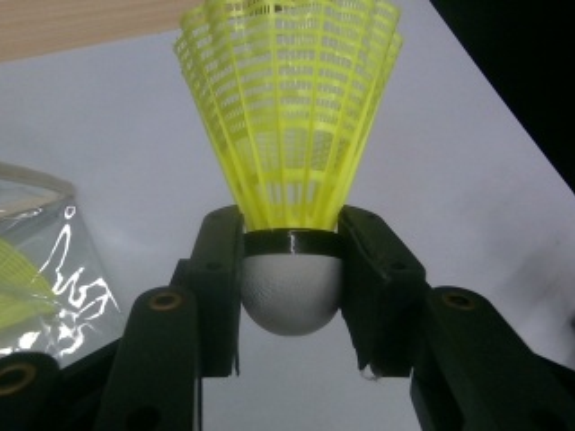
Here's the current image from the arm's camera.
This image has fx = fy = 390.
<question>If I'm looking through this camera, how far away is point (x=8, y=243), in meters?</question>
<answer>0.249 meters</answer>
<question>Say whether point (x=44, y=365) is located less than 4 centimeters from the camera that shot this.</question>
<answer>No</answer>
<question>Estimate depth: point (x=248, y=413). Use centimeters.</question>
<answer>28.1 centimeters</answer>
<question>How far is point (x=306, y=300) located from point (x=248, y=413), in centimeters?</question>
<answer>22.9 centimeters</answer>
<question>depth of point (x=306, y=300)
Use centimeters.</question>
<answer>9.3 centimeters</answer>
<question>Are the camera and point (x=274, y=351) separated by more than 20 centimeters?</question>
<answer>Yes</answer>
